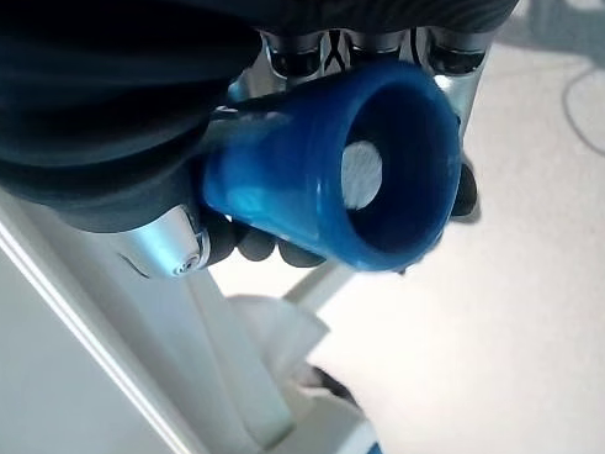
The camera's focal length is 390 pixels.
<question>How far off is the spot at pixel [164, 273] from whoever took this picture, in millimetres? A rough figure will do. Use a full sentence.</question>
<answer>Relative to the camera, the spot at pixel [164, 273] sits at a depth of 106 mm.</answer>
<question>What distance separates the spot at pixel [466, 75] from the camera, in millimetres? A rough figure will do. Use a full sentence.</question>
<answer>From the lens, the spot at pixel [466, 75] is about 105 mm away.</answer>
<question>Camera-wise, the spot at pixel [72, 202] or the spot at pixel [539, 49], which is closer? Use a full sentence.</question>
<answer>Between the spot at pixel [72, 202] and the spot at pixel [539, 49], the one that comes first in depth is the spot at pixel [72, 202].</answer>
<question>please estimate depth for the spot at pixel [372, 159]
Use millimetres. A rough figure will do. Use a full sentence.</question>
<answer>From the lens, the spot at pixel [372, 159] is about 86 mm away.</answer>
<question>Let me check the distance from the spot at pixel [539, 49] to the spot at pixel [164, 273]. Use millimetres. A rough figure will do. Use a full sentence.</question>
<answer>Between the spot at pixel [539, 49] and the spot at pixel [164, 273], the distance is 526 mm.</answer>
